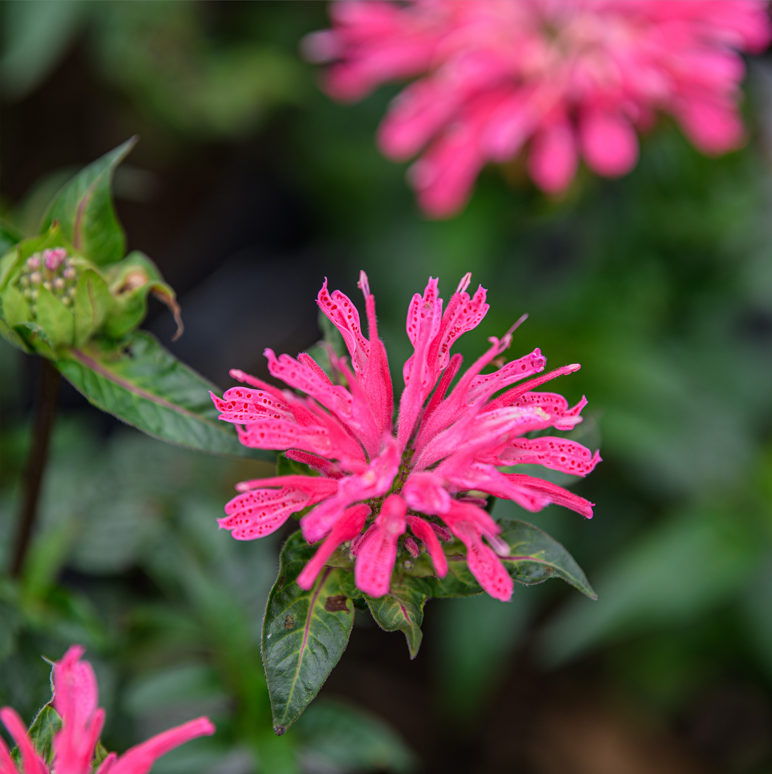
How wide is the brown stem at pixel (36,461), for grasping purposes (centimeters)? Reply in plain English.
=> Measured across, the brown stem at pixel (36,461) comes to 0.3 cm.
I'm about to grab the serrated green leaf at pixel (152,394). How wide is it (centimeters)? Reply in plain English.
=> The serrated green leaf at pixel (152,394) is approximately 1.2 cm in width.
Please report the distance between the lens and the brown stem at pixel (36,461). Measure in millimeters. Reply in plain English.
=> In this image, the depth of the brown stem at pixel (36,461) is roughly 192 mm.
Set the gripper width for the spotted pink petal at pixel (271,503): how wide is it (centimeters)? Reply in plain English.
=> The span of the spotted pink petal at pixel (271,503) from edge to edge is 0.7 cm.
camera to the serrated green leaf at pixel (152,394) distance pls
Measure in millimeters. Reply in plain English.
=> The serrated green leaf at pixel (152,394) sits 182 mm from the camera.
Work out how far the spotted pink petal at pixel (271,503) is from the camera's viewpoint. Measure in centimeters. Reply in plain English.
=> The camera sees the spotted pink petal at pixel (271,503) at a depth of 16.5 cm.
